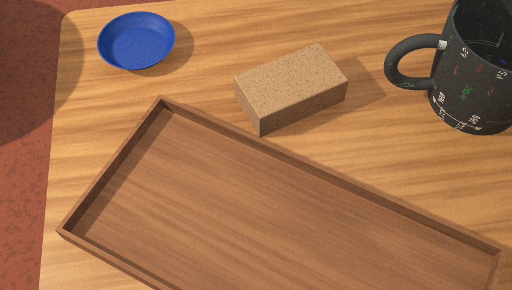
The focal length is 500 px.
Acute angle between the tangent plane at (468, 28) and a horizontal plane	85 deg
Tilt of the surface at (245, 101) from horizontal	89 deg
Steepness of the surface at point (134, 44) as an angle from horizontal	0 deg
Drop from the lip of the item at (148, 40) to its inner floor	1.0 centimetres
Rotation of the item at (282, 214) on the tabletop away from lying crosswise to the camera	28 deg
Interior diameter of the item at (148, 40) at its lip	6.2 centimetres
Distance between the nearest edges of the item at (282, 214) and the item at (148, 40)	3.1 centimetres
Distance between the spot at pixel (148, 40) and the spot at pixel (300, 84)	14.4 centimetres
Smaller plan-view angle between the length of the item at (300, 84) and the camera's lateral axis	27 deg
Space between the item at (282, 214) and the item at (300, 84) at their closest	0.9 centimetres
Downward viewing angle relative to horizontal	59 deg
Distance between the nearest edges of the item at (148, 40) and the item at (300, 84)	6.4 centimetres
